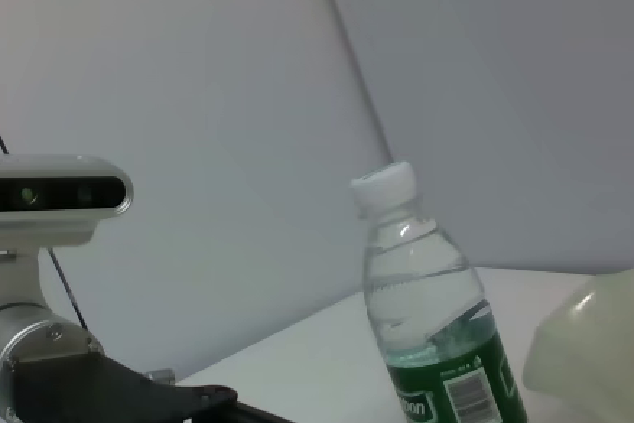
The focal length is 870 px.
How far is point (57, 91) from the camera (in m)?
0.816
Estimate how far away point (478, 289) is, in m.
0.442
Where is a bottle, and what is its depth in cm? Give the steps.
Location: (431, 319)
Edge pixels: (382, 353), (493, 315)
Span in pixels = √((493 - 382)² + (353 - 315)²) = 117 px
Actual span ≈ 5.8 cm
Distance = focal length · actual span / span in pixels = 870 · 5.8 / 117 = 43.1 cm
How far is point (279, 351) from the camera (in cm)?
83.0
